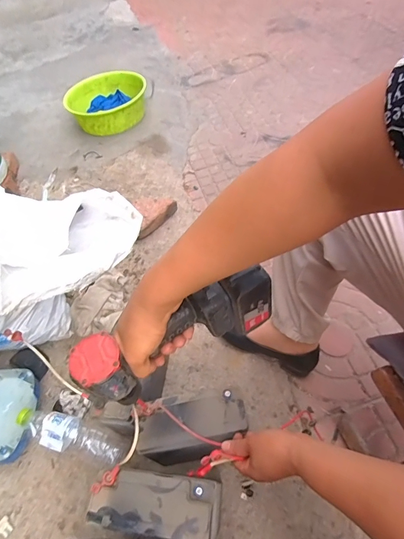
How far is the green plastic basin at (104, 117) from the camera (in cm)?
140.2
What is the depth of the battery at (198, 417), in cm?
58.6
